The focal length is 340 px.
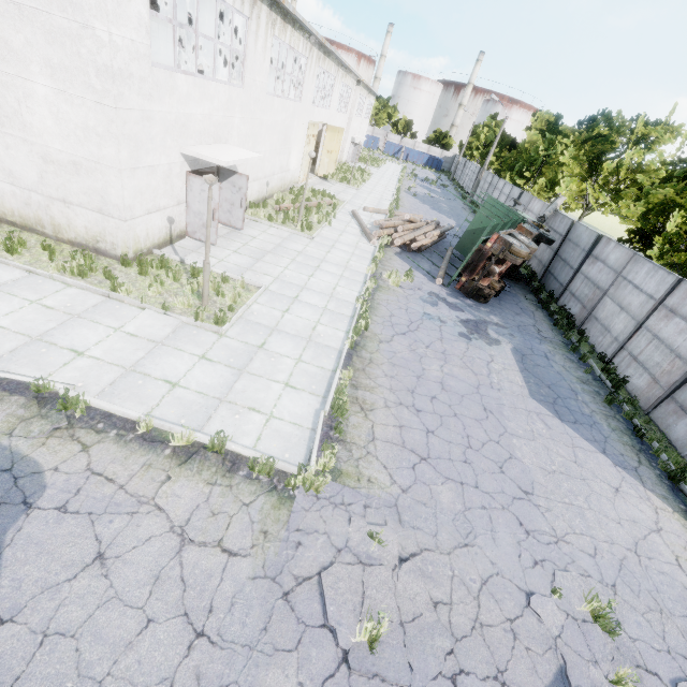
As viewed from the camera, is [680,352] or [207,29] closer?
[680,352]

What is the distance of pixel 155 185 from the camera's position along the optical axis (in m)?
10.1

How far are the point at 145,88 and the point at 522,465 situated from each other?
12863mm

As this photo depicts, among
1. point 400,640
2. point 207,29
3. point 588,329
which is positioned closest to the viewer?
point 400,640

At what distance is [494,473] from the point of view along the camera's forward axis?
724 centimetres

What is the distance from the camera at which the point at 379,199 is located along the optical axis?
28828mm

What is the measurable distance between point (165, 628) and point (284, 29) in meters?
20.4

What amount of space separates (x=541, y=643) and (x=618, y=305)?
13246 millimetres

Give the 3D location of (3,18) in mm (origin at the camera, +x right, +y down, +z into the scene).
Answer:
(-7356, -7031, 7438)

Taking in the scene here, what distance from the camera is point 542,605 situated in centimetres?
525

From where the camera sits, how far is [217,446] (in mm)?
5922

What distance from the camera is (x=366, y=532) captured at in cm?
546

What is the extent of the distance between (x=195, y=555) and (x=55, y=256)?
9.03m

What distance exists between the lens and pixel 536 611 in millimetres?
5172

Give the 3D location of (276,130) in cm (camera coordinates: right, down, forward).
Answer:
(-346, -1100, 1773)

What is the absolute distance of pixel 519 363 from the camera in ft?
38.0

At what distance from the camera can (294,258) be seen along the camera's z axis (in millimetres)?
13812

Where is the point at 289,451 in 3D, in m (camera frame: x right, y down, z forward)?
(-1.00, 2.00, 6.36)

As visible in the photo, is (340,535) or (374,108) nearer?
(340,535)

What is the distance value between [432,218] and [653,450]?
901 inches

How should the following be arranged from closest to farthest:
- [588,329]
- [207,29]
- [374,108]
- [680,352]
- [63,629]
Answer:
1. [63,629]
2. [680,352]
3. [588,329]
4. [207,29]
5. [374,108]

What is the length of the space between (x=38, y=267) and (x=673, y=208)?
22.4 m

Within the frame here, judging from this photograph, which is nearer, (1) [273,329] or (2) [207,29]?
(1) [273,329]
